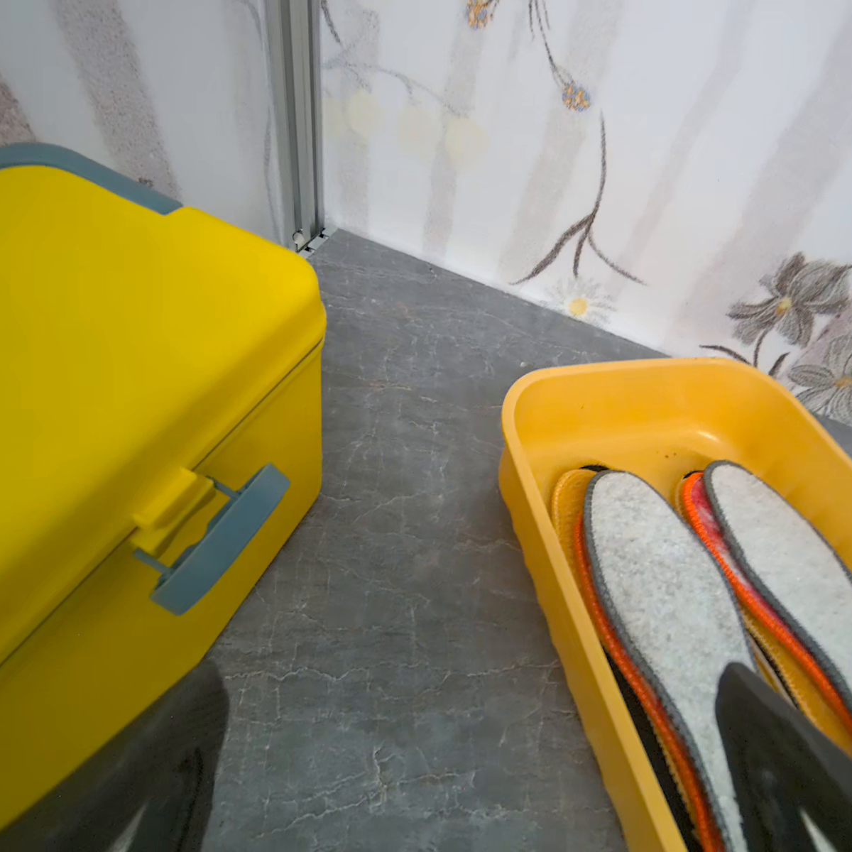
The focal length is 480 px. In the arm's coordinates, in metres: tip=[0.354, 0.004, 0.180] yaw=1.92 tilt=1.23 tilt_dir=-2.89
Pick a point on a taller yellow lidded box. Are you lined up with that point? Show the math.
Taller yellow lidded box: at (6, 406)
Going straight down, the gripper lands at: (387, 805)
Gap right in the image: about -0.126 m
Gap up in the image: about 0.062 m
Image right, in the arm's axes = (cos(yaw), sin(yaw)) = (cos(1.92), sin(1.92)) = (-0.342, 0.940)
Image up, in the arm's axes = (-sin(yaw), cos(yaw)) = (-0.940, -0.342)
Move = gap right * image right + gap up * image up = -0.126 * (-0.342, 0.940) + 0.062 * (-0.940, -0.342) = (-0.015, -0.140) m
Goal = tip + move = (0.354, 0.004) + (-0.015, -0.140) = (0.339, -0.136) m
Length of the move = sqrt((-0.015)^2 + (-0.140)^2) = 0.141 m
Lined up (within 0.02 m)? 0.141 >= 0.02, so no
